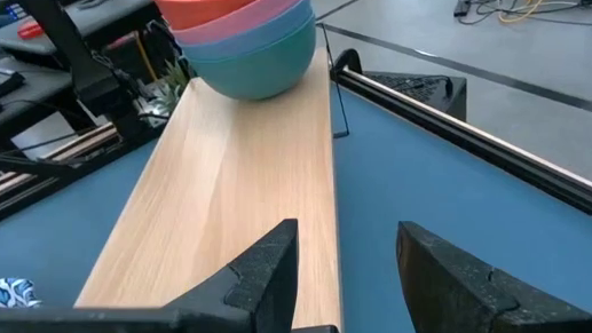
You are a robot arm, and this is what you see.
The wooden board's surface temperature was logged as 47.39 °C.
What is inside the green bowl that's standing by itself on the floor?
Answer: The green bowl isn't on the floor; it's stacked with other bowls on the board.
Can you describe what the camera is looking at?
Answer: A light wooden board lies on a blue surface, with a stack of colourful bowls at its far end. Two dark gripper fingers reach in from the bottom, and a patterned blue and white item is partly in view at the left edge. Black rails, cables and a grey floor can be seen further back.
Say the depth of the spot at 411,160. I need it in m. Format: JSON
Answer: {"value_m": 0.520}
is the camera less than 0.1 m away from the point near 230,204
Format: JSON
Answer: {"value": false}
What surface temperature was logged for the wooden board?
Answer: The wooden board's surface temperature was logged as 47.39 °C.
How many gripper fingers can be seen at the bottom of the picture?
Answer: There are two gripper fingers.
